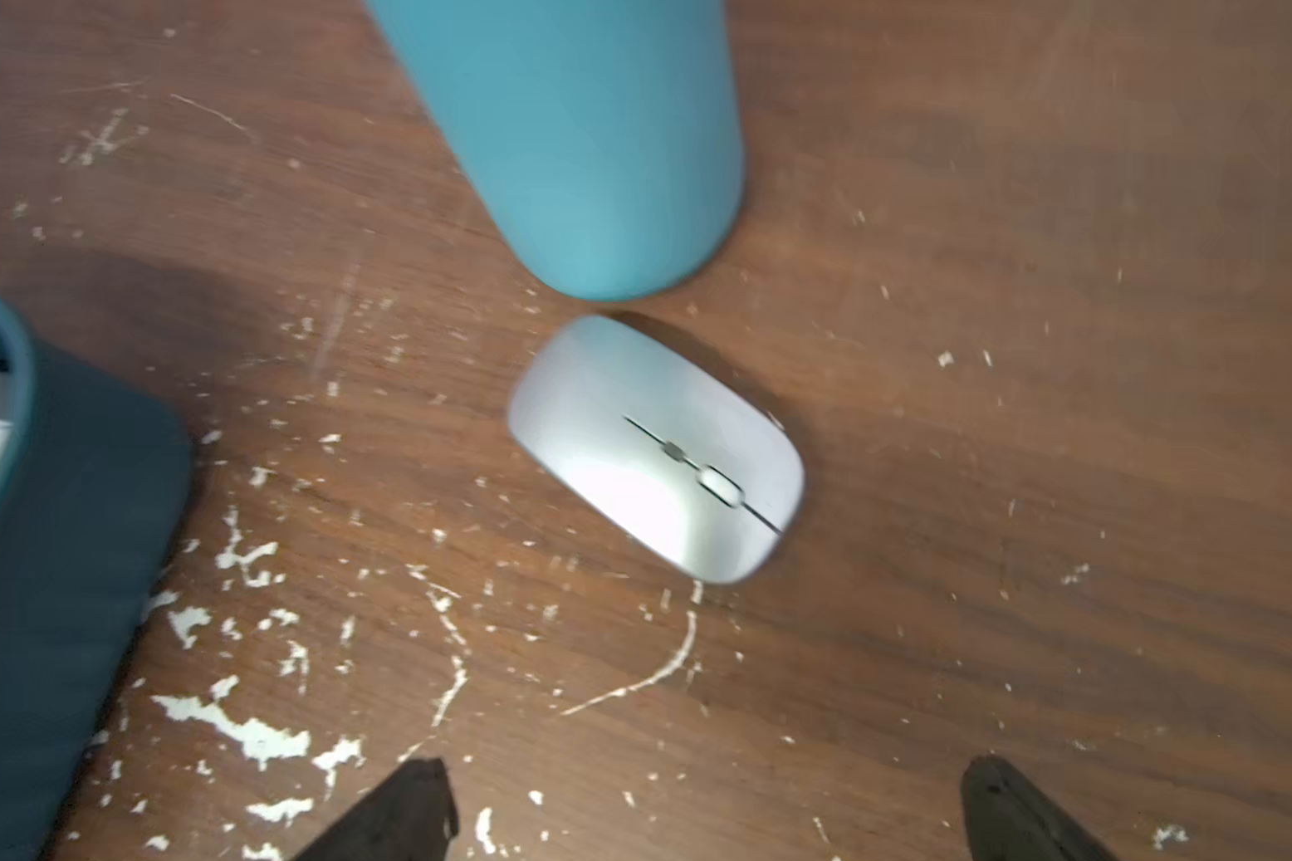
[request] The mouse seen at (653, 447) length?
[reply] About 0.106 m.
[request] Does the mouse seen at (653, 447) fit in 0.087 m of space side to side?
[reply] Yes.
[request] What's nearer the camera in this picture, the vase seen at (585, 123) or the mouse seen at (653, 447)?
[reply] The vase.
